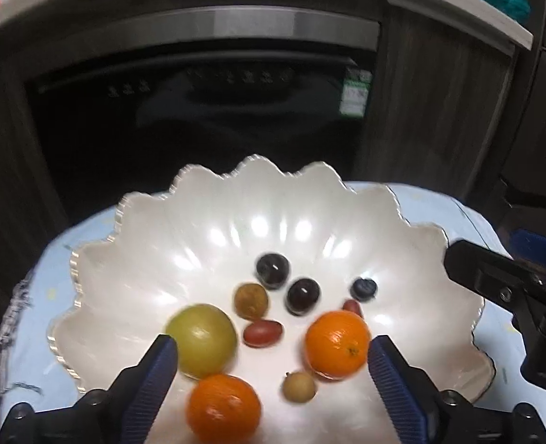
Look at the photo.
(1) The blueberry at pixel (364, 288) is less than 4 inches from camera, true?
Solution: no
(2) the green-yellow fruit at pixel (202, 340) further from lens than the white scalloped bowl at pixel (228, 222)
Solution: no
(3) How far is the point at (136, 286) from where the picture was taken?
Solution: 7.8 inches
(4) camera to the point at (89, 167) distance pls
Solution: 17.8 inches
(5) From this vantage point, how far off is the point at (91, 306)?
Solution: 6.2 inches
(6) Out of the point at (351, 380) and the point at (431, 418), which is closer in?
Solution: the point at (431, 418)
